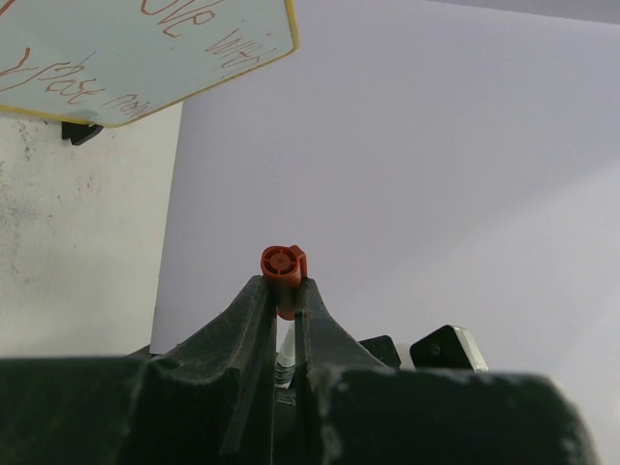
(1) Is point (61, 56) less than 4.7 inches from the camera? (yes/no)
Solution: no
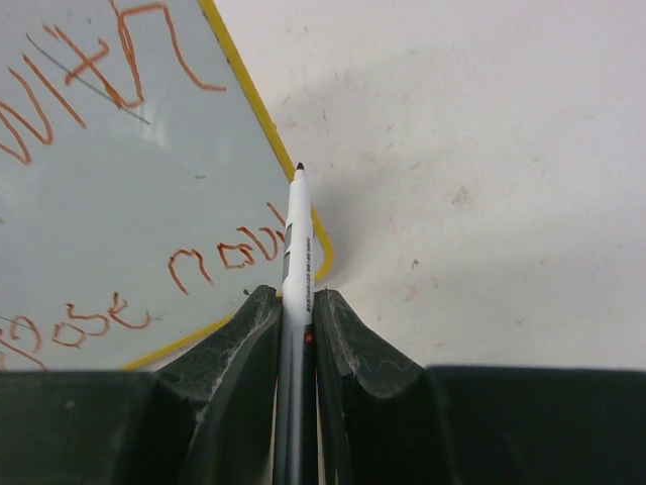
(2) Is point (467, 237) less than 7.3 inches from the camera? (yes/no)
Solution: no
